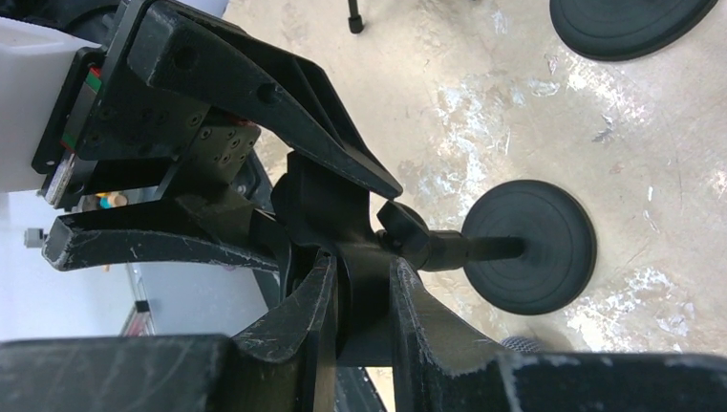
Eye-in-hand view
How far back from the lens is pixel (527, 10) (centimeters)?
34.9 centimeters
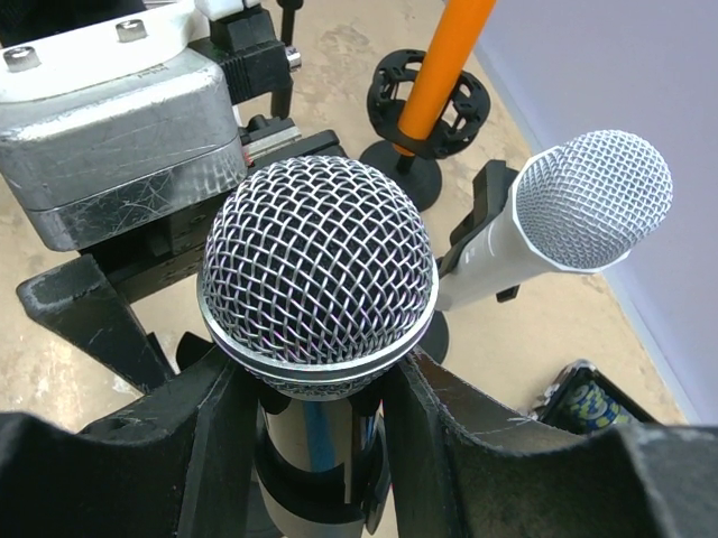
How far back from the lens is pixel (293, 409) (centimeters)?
11.9 centimeters
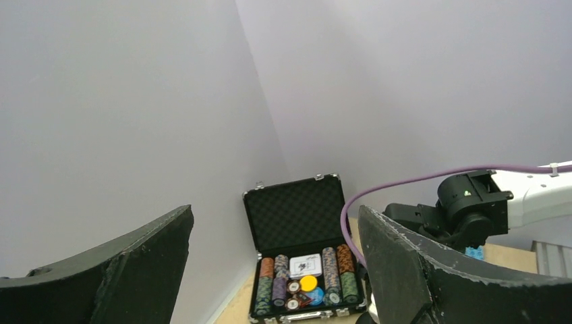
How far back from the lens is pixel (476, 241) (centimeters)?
35.7 centimeters
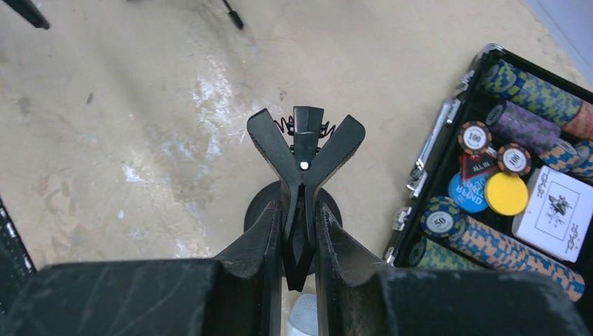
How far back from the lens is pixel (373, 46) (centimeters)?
39.5 centimeters
